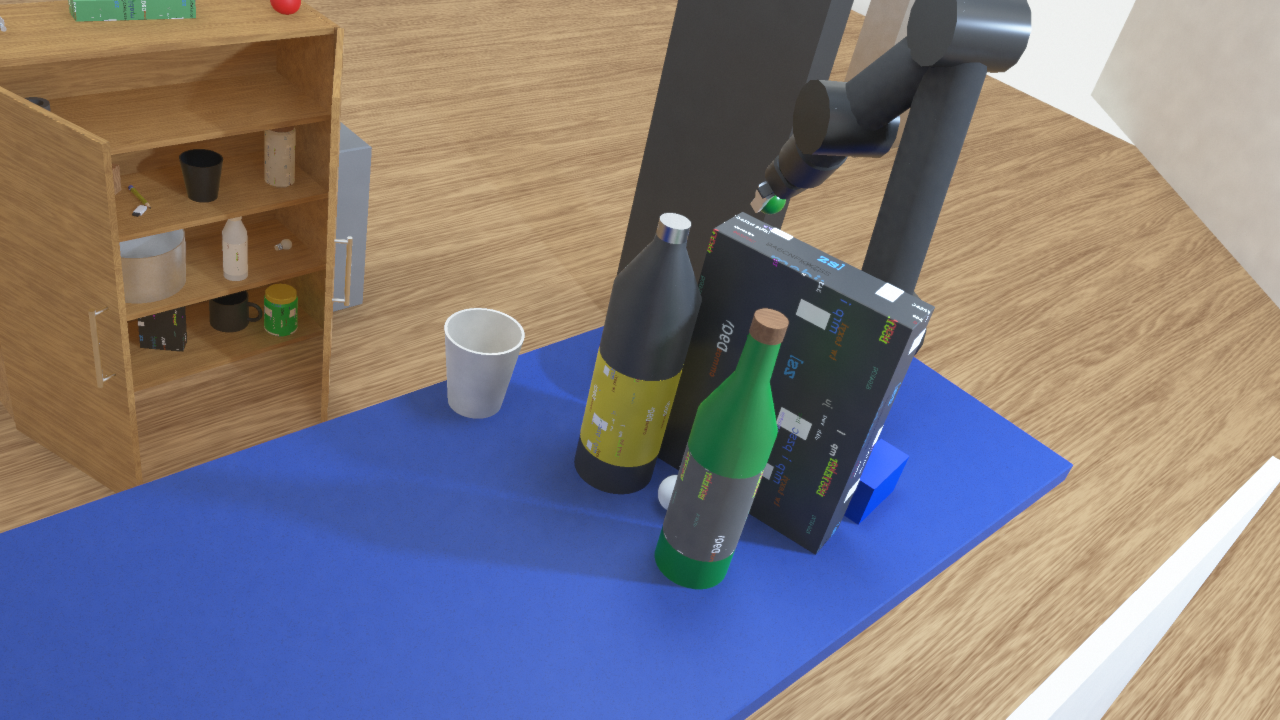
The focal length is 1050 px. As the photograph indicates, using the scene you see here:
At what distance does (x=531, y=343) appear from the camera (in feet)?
9.210

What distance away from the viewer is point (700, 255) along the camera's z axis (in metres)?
2.639

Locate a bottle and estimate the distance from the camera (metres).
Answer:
(639, 362), 1.023 metres

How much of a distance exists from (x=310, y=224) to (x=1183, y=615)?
7.440ft

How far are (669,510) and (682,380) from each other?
16.0cm

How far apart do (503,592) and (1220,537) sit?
2.304ft

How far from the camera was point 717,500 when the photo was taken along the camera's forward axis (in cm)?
96.8

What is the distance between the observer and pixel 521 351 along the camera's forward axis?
2769 millimetres

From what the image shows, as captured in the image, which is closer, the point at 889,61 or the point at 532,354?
the point at 889,61

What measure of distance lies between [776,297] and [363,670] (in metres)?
0.502

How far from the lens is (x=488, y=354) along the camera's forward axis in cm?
111.2

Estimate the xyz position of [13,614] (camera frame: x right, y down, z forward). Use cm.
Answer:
(-51.5, 20.9, 86.3)

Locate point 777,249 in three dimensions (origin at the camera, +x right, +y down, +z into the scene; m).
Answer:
(0.132, -0.106, 1.012)

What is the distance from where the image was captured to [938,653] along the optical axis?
221.1cm

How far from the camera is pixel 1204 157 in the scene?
4584 millimetres

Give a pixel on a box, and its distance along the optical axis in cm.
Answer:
(814, 371), 102.0 cm

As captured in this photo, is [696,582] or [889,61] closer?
[696,582]

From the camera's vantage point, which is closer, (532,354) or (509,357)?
(509,357)

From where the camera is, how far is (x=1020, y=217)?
415.6 centimetres
